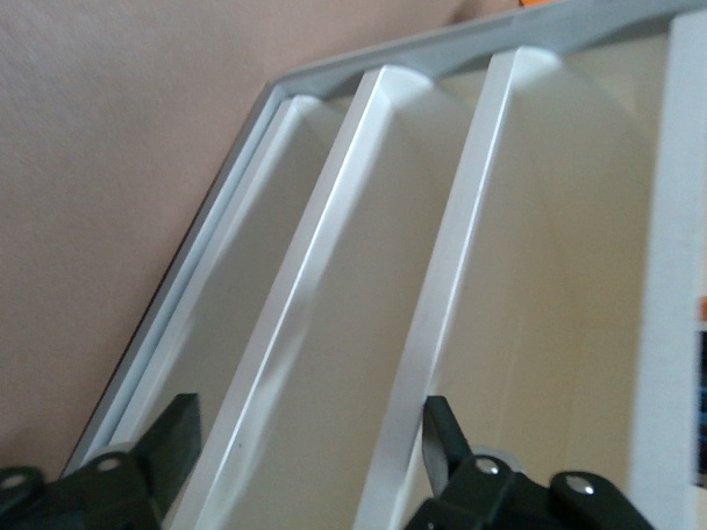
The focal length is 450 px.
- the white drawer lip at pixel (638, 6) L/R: right
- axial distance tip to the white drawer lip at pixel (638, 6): 19 millimetres
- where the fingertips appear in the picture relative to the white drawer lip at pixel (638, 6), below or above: below
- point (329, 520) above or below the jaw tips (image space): below
